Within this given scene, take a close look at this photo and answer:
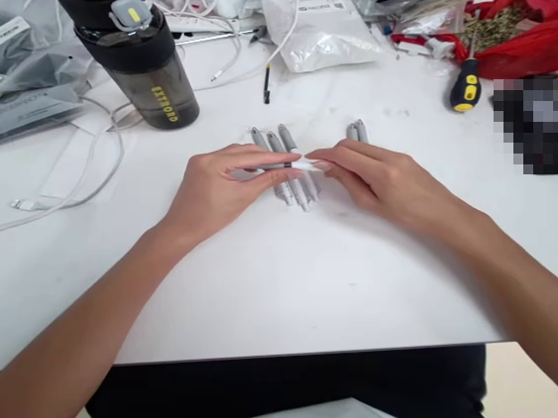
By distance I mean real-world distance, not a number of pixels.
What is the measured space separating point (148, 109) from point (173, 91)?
46 mm

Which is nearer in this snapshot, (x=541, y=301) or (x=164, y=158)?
(x=541, y=301)

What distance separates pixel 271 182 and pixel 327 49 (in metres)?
0.276

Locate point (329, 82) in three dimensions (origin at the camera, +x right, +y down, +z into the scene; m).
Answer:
(0.074, -0.246, 0.432)

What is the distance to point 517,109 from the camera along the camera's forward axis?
1.362 ft

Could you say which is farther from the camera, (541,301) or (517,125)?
(517,125)

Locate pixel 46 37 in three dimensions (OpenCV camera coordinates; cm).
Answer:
(-31.8, -30.8, 36.8)

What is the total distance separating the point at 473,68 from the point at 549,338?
1.383ft

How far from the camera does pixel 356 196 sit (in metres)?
0.301

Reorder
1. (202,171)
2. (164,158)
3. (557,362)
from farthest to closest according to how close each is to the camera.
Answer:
(164,158), (557,362), (202,171)

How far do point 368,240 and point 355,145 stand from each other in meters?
0.142

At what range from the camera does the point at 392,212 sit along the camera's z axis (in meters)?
0.292

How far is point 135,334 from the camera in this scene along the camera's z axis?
12.98 inches

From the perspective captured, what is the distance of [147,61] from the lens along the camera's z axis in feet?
0.901

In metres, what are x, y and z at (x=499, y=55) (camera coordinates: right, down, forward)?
(0.302, -0.281, 0.409)

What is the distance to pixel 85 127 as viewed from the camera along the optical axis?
38.5 centimetres

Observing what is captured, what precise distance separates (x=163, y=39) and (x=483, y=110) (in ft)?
1.423

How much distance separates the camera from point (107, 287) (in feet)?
0.887

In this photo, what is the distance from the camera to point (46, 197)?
35.3 cm

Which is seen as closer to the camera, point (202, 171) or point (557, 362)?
point (202, 171)

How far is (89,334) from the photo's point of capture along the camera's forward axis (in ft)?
0.877

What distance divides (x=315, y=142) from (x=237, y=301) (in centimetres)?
26.1

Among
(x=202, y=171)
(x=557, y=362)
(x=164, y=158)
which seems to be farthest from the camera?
(x=164, y=158)
